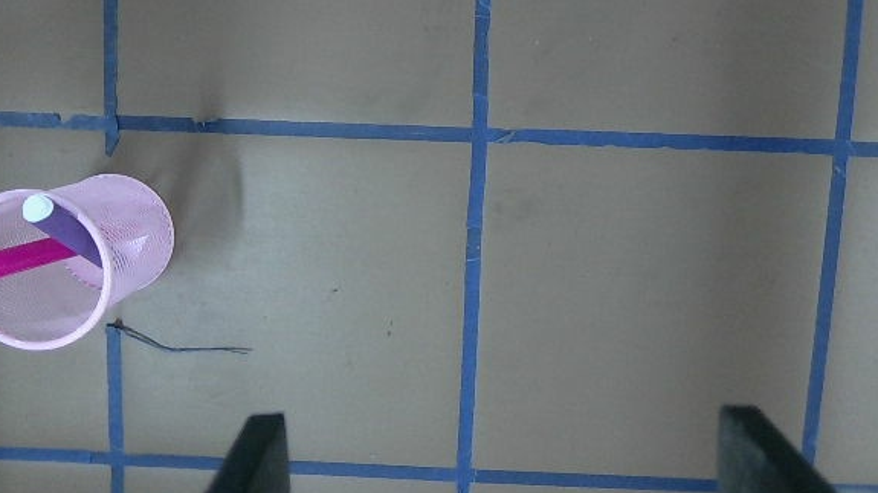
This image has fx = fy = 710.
The sideways and vertical offset from the gripper's axis to the purple pen is 221mm left and 13mm up.
To be level with the purple pen, the gripper must still advance 206mm.
